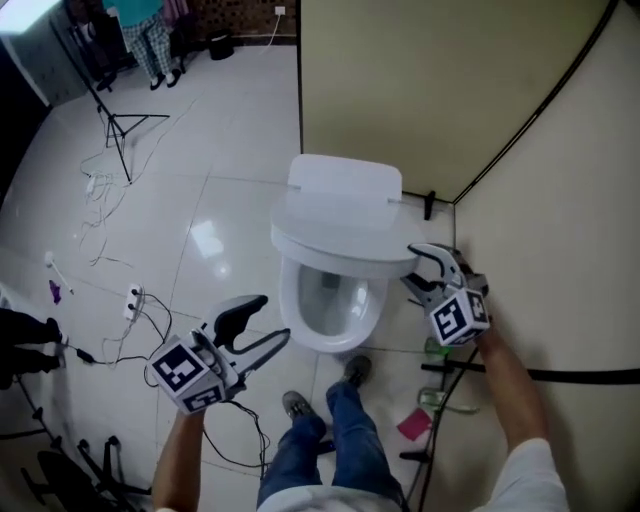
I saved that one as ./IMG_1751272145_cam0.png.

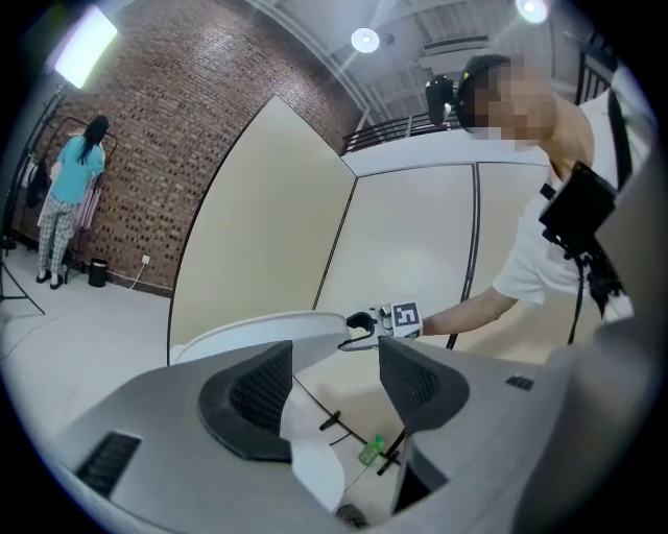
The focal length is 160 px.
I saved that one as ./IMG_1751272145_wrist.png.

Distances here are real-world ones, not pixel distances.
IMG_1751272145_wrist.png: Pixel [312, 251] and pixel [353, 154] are 2.302 m apart.
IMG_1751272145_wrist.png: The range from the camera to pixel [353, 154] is 2.411 m.
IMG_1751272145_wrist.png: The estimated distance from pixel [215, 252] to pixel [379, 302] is 0.863 m.
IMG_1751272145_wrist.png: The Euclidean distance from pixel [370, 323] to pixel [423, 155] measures 2.137 m.
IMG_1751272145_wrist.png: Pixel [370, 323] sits 0.368 m from the camera.
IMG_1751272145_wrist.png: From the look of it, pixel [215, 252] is 0.622 m from the camera.
